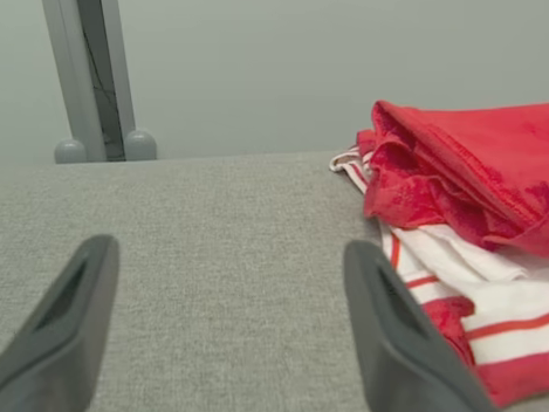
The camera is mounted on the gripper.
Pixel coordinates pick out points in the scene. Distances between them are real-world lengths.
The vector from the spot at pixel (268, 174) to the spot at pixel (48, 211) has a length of 0.131 m.
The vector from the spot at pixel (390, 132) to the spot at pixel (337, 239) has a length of 0.076 m.
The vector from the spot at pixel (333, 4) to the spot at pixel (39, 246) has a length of 0.501 m.
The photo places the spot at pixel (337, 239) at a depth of 0.274 m.
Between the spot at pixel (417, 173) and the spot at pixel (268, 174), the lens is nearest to the spot at pixel (417, 173).
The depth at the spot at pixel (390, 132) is 0.317 m.
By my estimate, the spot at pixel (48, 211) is 0.305 m from the camera.
